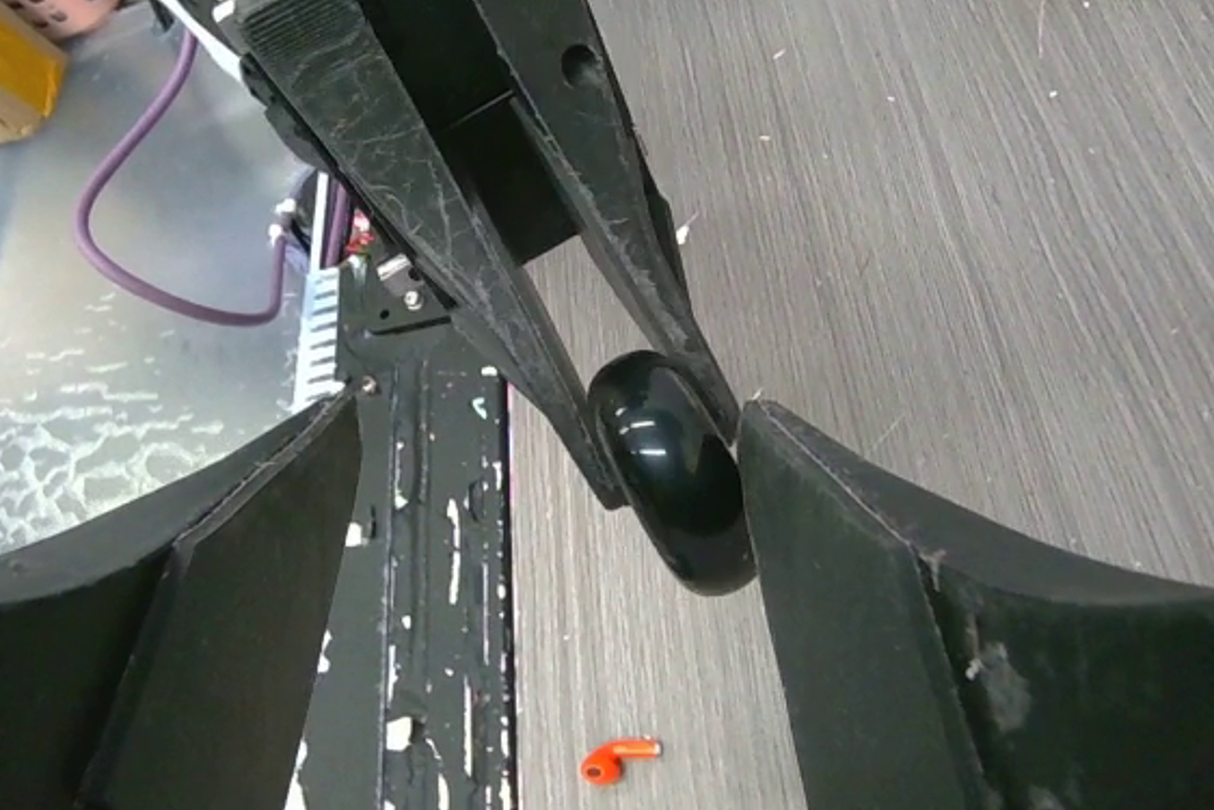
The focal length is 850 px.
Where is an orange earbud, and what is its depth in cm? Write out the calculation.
Pixel: (601, 767)
Endpoints: (584, 778), (649, 739)
Size in the image = √((649 − 584)² + (778 − 739)²) = 76 px
Physical size ≈ 3.1 cm
Distance from the camera = focal length × physical size / size in the image = 850 × 3.1 / 76 = 34.7 cm
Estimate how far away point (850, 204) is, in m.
0.41
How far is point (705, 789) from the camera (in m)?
0.33
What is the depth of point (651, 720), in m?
0.35
